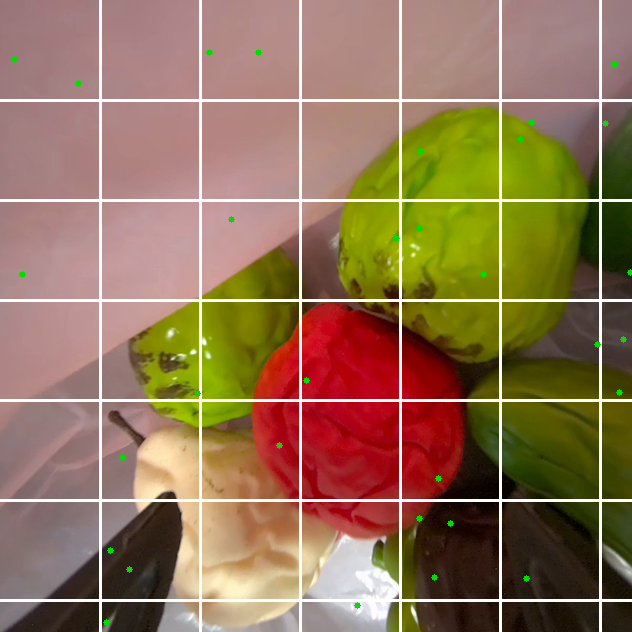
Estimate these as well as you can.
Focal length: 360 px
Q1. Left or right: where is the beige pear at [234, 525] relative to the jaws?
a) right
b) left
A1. b

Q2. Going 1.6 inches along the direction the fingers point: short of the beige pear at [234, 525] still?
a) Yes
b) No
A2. b

